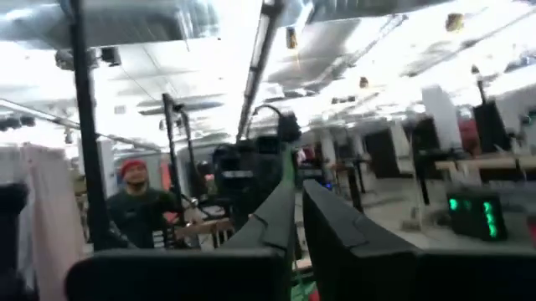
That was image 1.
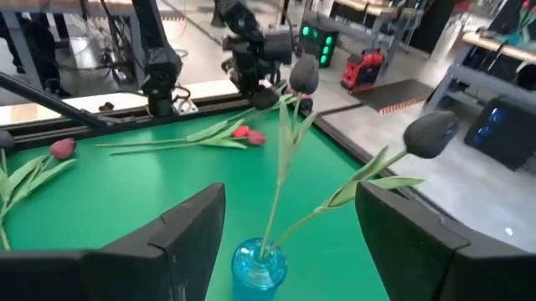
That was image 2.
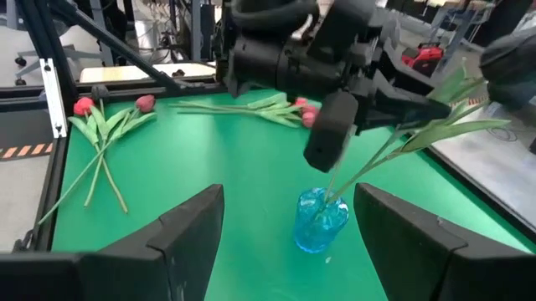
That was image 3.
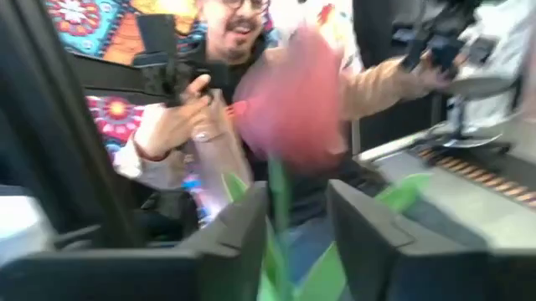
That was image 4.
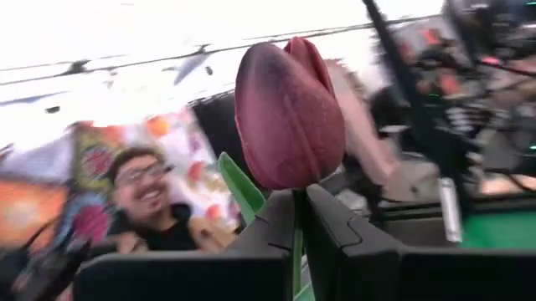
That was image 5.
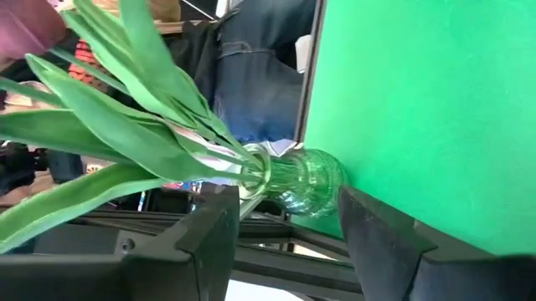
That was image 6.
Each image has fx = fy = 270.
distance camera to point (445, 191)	0.25 metres
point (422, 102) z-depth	0.28 metres
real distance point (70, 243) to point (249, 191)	0.12 metres
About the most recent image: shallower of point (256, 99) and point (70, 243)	point (70, 243)
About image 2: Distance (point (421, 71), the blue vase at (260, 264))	4.56 metres
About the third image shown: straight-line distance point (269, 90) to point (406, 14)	3.26 metres
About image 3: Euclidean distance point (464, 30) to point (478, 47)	1.56 metres
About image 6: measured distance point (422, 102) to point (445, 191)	0.09 metres
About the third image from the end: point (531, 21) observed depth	2.26 metres
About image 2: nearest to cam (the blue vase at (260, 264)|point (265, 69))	the blue vase at (260, 264)
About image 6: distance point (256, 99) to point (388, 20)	0.40 metres
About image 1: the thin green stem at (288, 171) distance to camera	0.40 metres
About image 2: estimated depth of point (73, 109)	0.55 metres
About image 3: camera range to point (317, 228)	0.35 metres
